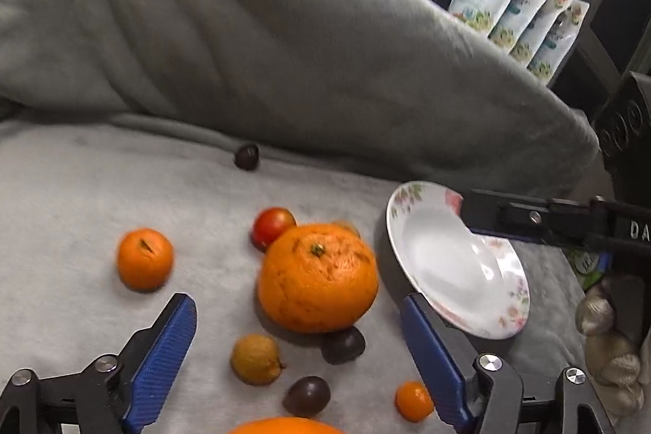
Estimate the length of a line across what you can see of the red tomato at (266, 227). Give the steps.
Actual span ~ 3.6 cm
Edges: (250, 242), (287, 210)
Apparent span = sqrt((287 - 250)**2 + (242 - 210)**2) = 49 px
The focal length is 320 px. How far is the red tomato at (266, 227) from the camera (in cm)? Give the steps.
Depth = focal length * actual span / apparent span = 320 * 3.6 / 49 = 23.5 cm
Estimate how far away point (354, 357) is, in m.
0.198
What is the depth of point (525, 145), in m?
0.355
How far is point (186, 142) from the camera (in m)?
0.287
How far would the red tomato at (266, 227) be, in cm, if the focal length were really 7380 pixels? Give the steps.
Depth = focal length * actual span / apparent span = 7380 * 3.6 / 49 = 542.2 cm
